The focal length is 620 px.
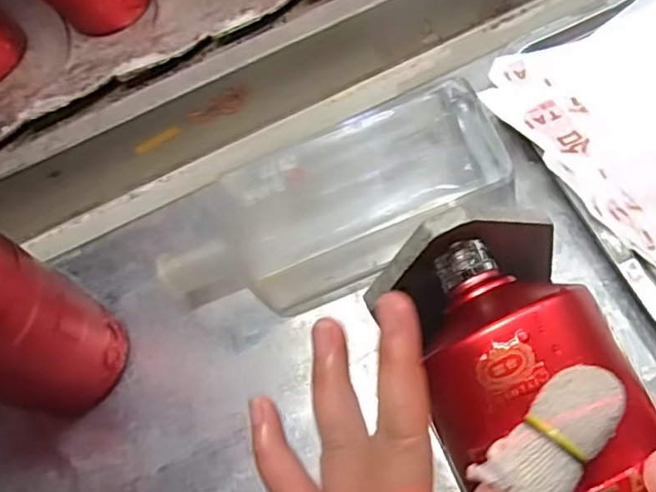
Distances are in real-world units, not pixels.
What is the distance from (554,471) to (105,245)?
1.260 ft

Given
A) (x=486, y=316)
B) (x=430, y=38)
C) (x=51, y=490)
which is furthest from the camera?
(x=430, y=38)

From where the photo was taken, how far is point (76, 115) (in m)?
0.485

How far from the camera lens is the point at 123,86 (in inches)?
19.51

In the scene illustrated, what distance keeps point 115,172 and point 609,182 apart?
14.43 inches

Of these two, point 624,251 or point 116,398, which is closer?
point 624,251

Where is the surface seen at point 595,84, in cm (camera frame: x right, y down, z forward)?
(18.3, -11.1, 40.9)

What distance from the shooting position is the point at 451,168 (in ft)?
1.216

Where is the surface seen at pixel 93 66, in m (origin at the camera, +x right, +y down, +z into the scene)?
(-0.181, -0.140, 0.521)

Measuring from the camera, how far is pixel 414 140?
0.387m

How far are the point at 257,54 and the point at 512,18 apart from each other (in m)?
0.213

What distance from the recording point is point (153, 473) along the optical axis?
1.276 ft

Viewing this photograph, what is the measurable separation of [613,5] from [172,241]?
1.165 ft

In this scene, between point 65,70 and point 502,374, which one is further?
point 65,70

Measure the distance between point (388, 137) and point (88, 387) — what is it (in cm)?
24.1

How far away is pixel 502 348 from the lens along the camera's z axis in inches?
8.50

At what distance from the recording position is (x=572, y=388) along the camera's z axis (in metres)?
0.196

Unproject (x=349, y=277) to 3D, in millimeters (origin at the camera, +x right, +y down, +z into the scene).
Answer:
(15, 20, 384)

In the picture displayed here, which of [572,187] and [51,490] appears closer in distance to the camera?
[572,187]

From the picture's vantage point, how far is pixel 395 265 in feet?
0.921

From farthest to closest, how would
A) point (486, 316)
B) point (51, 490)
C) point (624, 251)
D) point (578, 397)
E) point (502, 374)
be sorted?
point (51, 490) > point (624, 251) > point (486, 316) > point (502, 374) > point (578, 397)

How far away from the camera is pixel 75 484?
1.316ft

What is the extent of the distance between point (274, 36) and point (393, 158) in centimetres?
15.0
